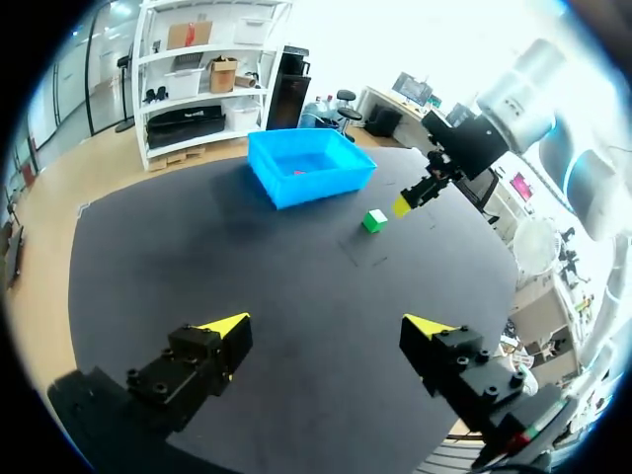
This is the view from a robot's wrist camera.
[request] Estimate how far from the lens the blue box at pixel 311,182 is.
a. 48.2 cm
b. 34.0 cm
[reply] b
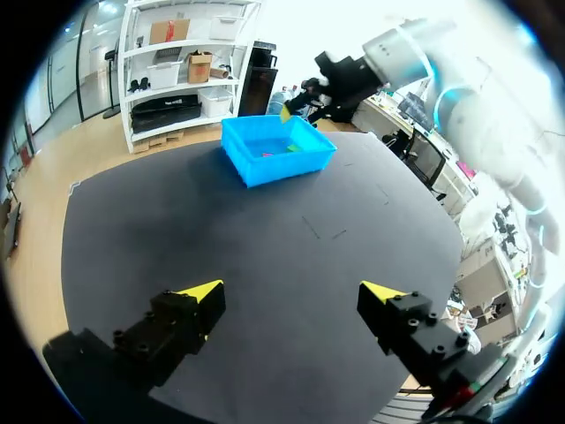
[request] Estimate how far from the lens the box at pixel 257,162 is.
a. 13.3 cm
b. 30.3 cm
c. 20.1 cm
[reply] b
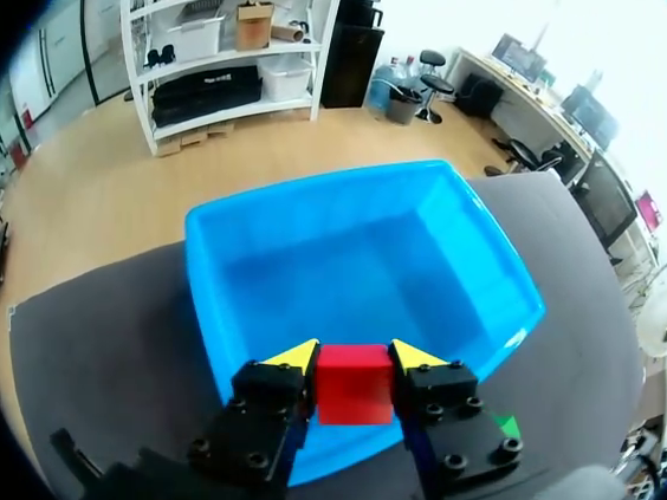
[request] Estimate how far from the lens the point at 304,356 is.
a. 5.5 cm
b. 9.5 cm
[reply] b
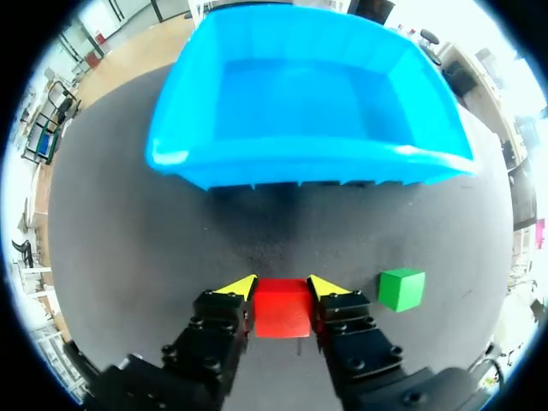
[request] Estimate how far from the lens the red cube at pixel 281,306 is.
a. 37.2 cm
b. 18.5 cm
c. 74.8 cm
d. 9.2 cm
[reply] d
